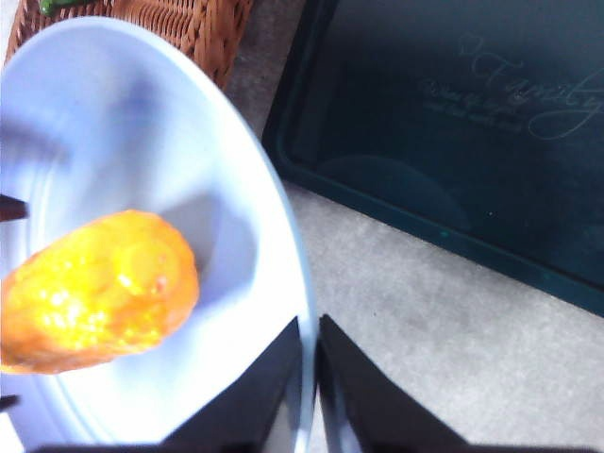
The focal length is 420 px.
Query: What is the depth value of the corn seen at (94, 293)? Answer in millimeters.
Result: Depth: 113 millimeters.
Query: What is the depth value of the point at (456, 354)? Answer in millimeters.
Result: Depth: 217 millimeters.
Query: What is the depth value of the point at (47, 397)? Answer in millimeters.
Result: Depth: 194 millimeters.
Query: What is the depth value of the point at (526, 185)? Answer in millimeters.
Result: Depth: 201 millimeters.
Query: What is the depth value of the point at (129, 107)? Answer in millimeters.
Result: Depth: 155 millimeters.
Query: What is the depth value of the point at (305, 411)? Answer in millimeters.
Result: Depth: 102 millimeters.
